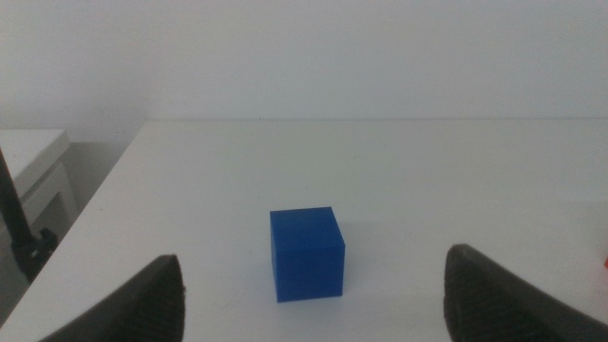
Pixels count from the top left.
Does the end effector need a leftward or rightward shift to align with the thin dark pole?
Measured against the claw, the thin dark pole lies left.
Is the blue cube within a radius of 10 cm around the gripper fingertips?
no
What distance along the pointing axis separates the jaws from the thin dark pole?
Ignoring sideways offset, the thin dark pole is ahead of the fingertips along the approach axis by 27.3 cm.
